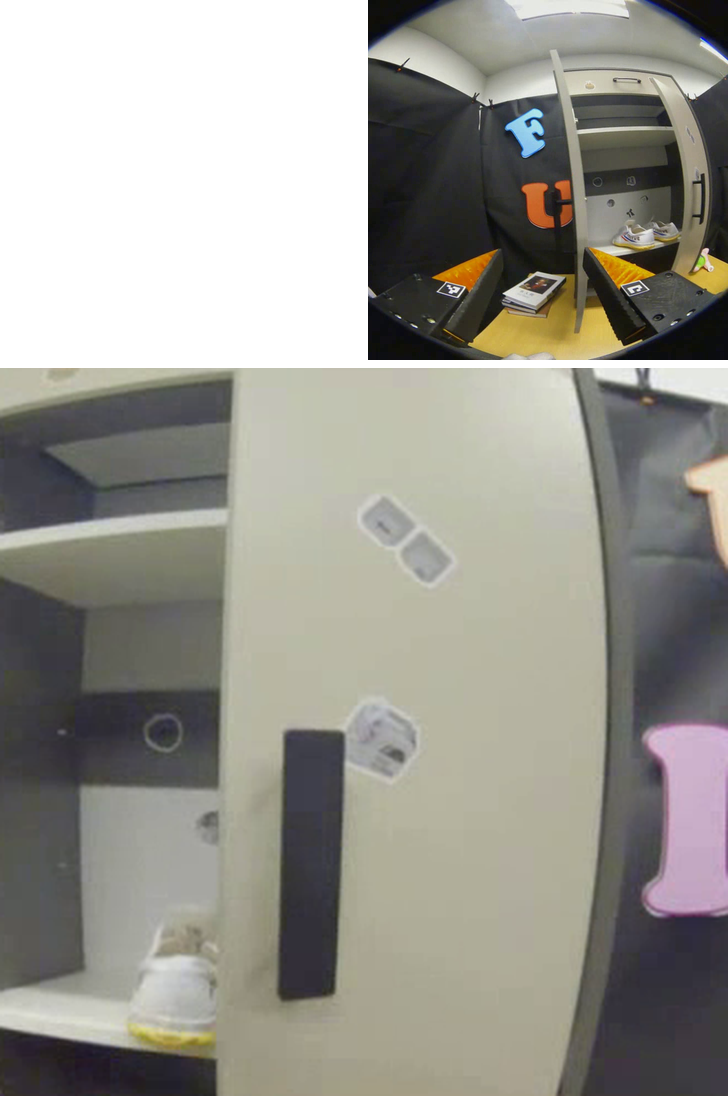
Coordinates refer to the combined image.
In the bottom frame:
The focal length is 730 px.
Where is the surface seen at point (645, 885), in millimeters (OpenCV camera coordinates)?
(428, 237, 982)

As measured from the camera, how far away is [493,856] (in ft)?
1.447

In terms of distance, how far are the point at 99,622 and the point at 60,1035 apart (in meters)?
0.520

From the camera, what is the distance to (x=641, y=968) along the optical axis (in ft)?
3.171

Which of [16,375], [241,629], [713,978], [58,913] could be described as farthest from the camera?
[713,978]

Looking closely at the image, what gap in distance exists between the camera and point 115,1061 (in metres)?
0.753

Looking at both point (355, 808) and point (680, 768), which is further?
point (680, 768)

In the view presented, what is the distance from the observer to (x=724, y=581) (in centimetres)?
101.9

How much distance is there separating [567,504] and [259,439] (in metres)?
0.211

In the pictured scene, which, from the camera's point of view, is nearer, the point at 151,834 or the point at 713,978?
the point at 151,834

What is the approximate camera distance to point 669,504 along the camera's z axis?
104.6 centimetres

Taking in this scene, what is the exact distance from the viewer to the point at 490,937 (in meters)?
0.438

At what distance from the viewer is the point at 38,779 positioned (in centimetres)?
66.3

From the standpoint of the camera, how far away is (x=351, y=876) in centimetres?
40.5

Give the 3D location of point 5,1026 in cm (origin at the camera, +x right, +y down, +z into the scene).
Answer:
(-30.4, 27.5, 49.6)

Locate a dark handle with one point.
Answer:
(311, 832)

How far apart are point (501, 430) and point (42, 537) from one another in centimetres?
36.0

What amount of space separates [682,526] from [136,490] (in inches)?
32.38
